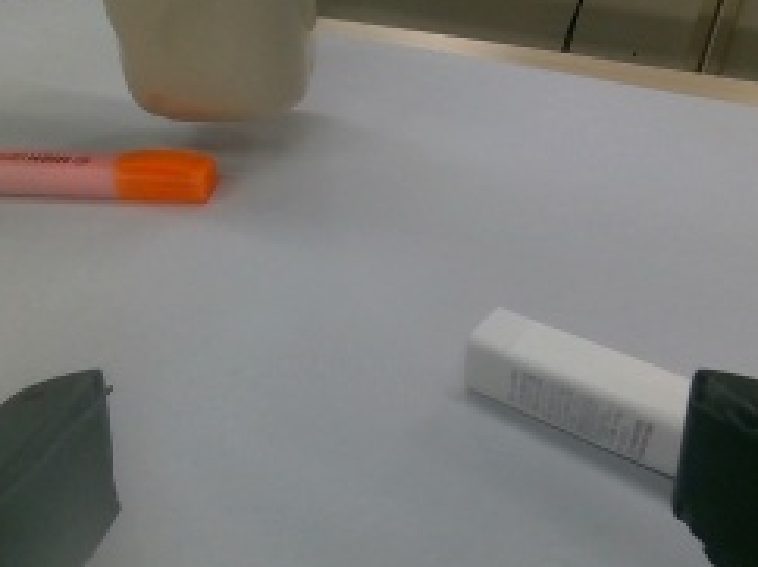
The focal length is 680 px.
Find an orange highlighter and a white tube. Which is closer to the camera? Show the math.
Orange highlighter: at (89, 176), depth ≈ 29.1 cm
White tube: at (577, 393), depth ≈ 17.4 cm
Depths: 17.4 < 29.1
Closer to the camera: white tube
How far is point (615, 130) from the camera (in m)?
0.333
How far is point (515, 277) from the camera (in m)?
0.244
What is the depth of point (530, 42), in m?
1.410
